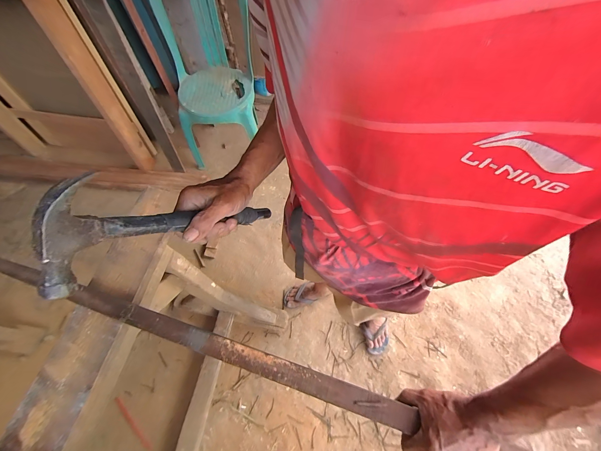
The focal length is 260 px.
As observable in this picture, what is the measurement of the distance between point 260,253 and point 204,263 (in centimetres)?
29.5

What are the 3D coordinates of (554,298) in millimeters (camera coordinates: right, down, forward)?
(1196, 343, 1204)

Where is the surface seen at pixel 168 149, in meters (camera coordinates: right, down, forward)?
(-0.732, -0.421, 1.415)

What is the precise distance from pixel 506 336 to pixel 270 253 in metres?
1.143

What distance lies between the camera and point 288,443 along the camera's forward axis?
0.998 meters

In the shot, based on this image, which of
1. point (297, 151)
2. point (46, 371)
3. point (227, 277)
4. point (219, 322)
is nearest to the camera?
point (297, 151)

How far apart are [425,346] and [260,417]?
0.758 metres

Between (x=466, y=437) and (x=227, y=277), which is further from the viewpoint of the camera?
(x=227, y=277)

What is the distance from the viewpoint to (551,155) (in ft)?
0.405

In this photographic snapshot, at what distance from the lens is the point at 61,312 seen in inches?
52.31

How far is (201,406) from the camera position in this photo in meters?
1.009

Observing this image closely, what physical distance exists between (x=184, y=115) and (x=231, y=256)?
2.430 ft

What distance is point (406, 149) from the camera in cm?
15.3

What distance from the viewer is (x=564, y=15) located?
0.298 ft

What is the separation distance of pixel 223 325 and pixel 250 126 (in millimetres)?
965

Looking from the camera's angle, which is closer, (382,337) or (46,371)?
(46,371)

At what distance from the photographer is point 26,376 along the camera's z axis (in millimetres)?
1216

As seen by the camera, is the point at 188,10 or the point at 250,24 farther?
the point at 188,10

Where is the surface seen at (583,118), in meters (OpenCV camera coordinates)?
(0.120, -0.045, 0.108)

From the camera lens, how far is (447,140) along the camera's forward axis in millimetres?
139

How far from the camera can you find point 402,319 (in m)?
1.188

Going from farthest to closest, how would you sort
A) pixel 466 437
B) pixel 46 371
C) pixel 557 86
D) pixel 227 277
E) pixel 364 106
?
pixel 227 277, pixel 46 371, pixel 466 437, pixel 364 106, pixel 557 86

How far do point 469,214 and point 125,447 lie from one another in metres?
1.505
